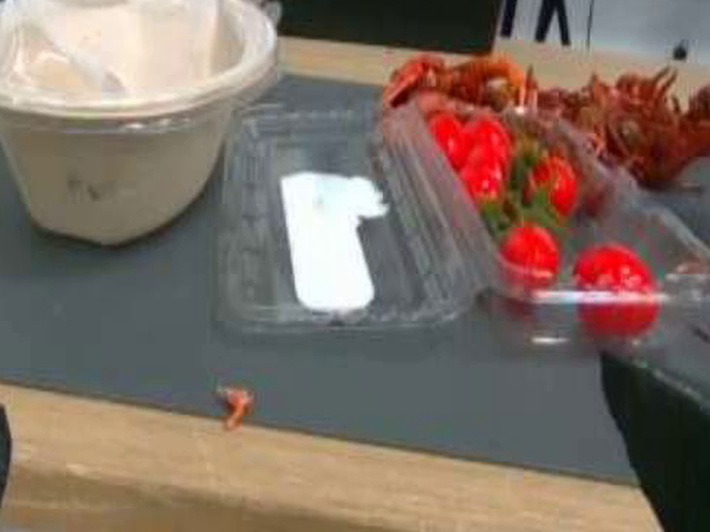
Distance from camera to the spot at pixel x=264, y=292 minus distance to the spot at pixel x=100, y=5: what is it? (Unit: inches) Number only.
-3.3
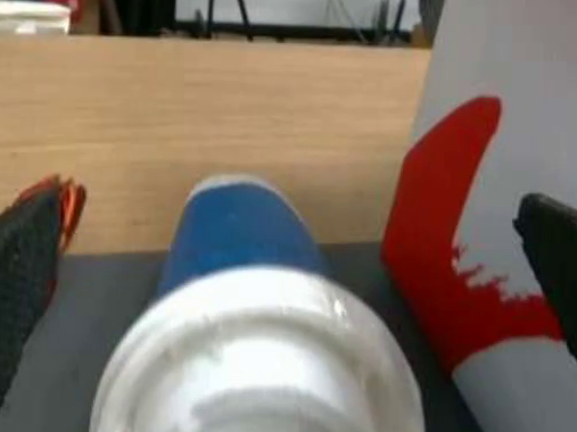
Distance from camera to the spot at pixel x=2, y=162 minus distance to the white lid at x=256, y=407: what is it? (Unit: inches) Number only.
7.1
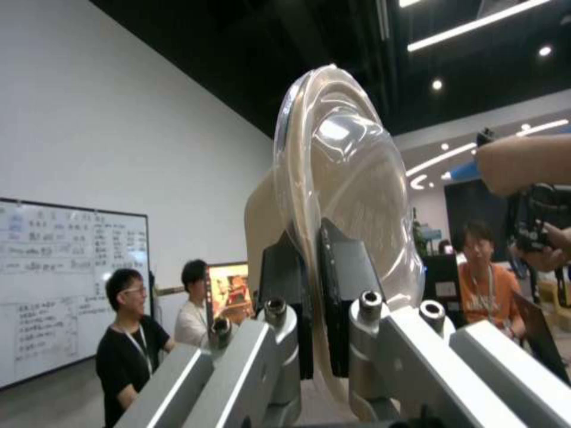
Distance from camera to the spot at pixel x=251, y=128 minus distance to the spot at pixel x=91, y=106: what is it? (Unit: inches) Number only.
96.8
